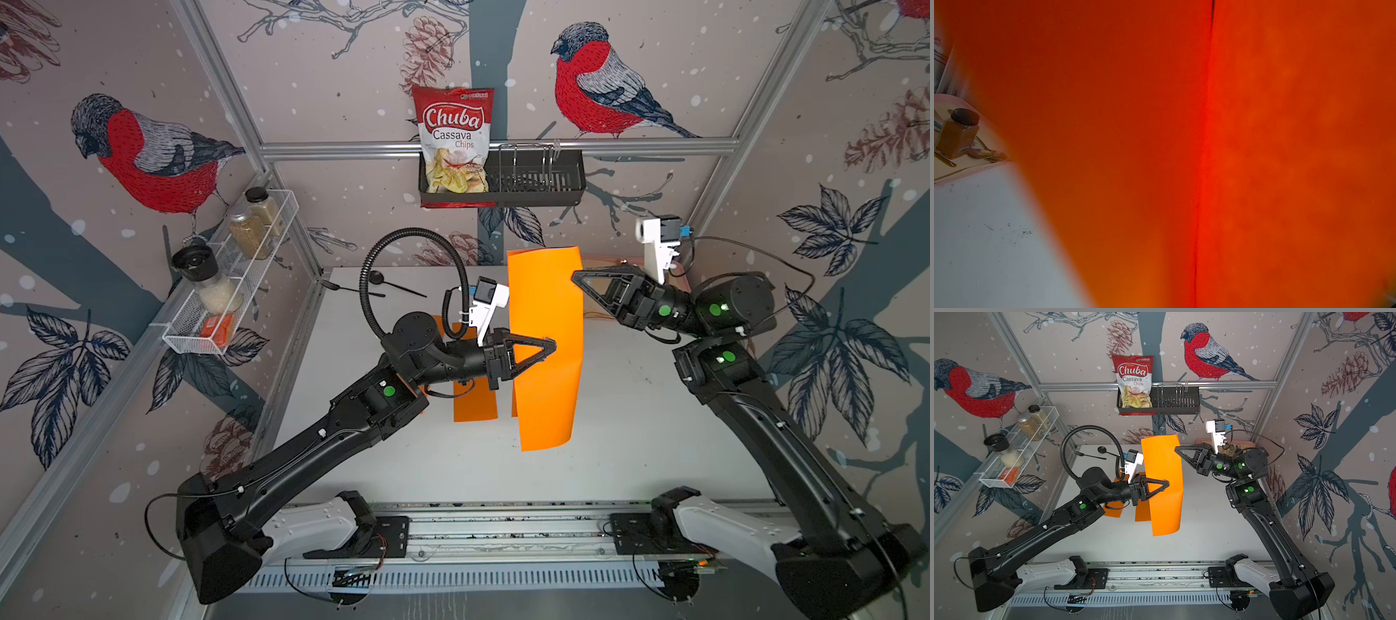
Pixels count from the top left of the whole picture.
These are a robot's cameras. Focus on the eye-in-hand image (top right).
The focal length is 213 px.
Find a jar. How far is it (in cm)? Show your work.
Pixel: (957, 134)
Edge pixels: (950, 159), (967, 108)
Span in pixels = √((967 - 950)² + (159 - 108)²) = 54 px
Actual span ≈ 11.7 cm
Depth = focal length × actual span / span in pixels = 213 × 11.7 / 54 = 46.1 cm
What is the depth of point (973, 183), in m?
0.488
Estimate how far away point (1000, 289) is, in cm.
38.1
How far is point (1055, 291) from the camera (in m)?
0.435
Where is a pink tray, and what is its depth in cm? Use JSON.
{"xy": [950, 178], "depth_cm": 46.4}
